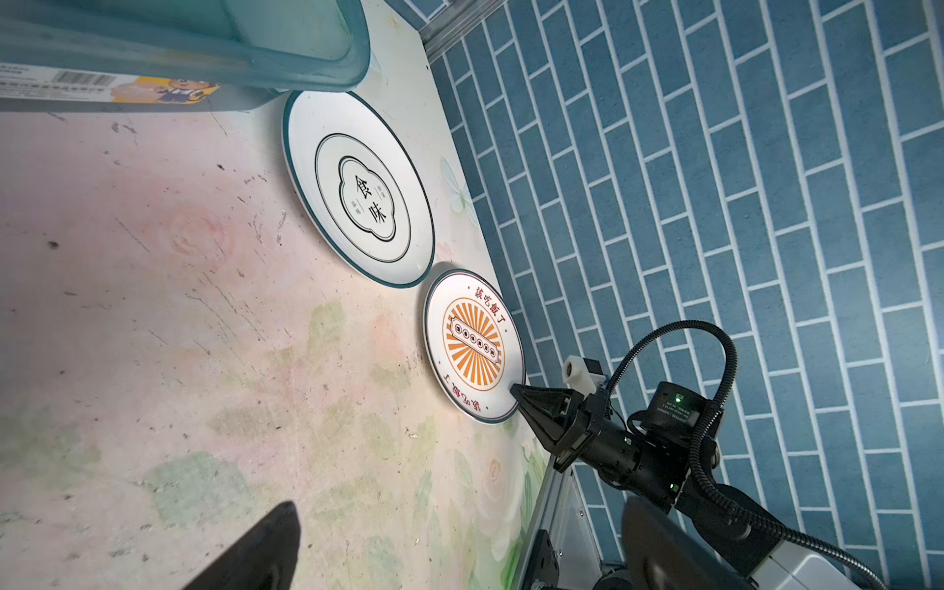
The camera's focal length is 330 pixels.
(1) How much must you move, and which ways, to put your fingers on the teal plastic bin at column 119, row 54, in mm? Answer in JSON. Positive means right and down and forward.
Solution: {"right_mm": -108, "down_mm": -110, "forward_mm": 67}
(2) What side-to-side motion aligns the claw with the red-lettered plate at column 473, row 340, in mm? Answer in JSON. Positive means right.
Solution: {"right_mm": 16}
(3) Would the gripper still be short of the red-lettered plate at column 473, row 340 after advancing 620 mm in the direction it points? Answer in JSON.
Solution: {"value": false}
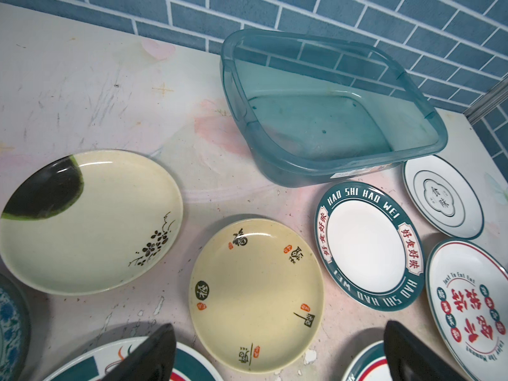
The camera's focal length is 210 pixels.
(4) What side-to-side motion aligns the claw with the pale yellow plate at column 256, row 282, in mm? Answer in JSON. Use signs: + is right.
Solution: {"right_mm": -28}
(5) Would the gripper still be short of the pale yellow plate at column 256, row 282 after advancing 200 mm in the direction it points? Answer in JSON.
Solution: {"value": false}
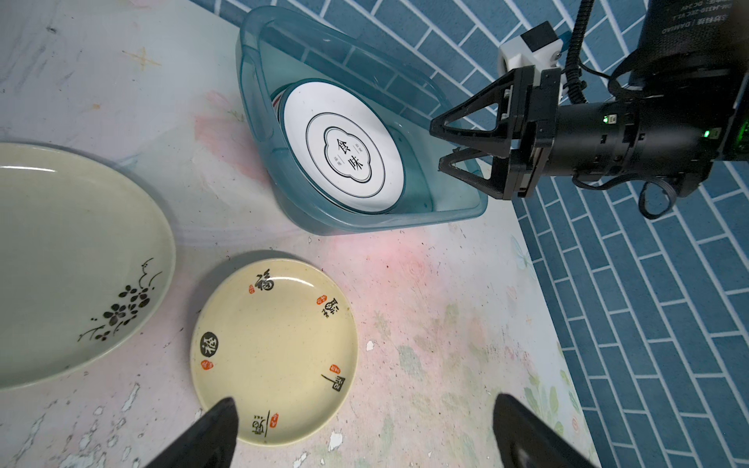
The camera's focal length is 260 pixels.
(6) What side-to-side motion aligns the claw with the translucent teal plastic bin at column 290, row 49, in mm? Answer in JSON. Count right as positive.
Solution: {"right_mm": -111}
(7) Would the gripper still be short of the pale yellow plate at column 274, row 346 after advancing 90 mm in the direction it points? Answer in JSON.
Solution: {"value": true}
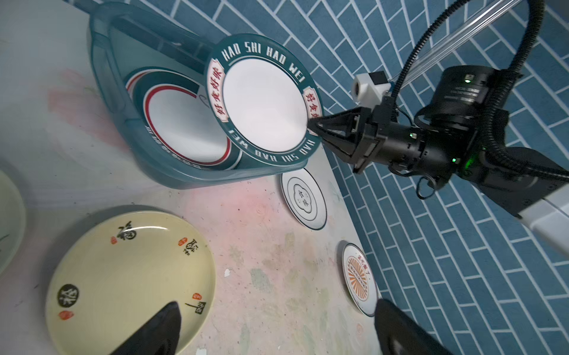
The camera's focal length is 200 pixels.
(8) What side-to-side motion aligns the claw with the plate at column 139, row 264, in mm? Answer in JSON. Positive means right.
Solution: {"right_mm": -157}
(9) Would the gripper still be short of the plate at column 139, row 264 after advancing 70 mm in the direction it points? Answer in JSON.
Solution: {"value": true}
